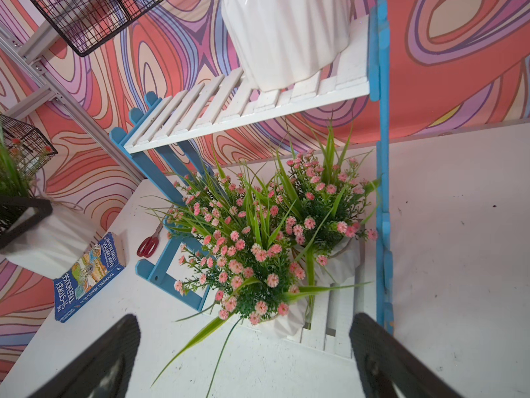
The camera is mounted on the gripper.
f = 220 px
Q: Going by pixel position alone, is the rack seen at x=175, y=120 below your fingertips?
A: no
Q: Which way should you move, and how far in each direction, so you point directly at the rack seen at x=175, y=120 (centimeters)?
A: 8.5 to the left, 4.8 up
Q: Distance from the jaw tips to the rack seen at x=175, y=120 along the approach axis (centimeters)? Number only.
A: 20.2
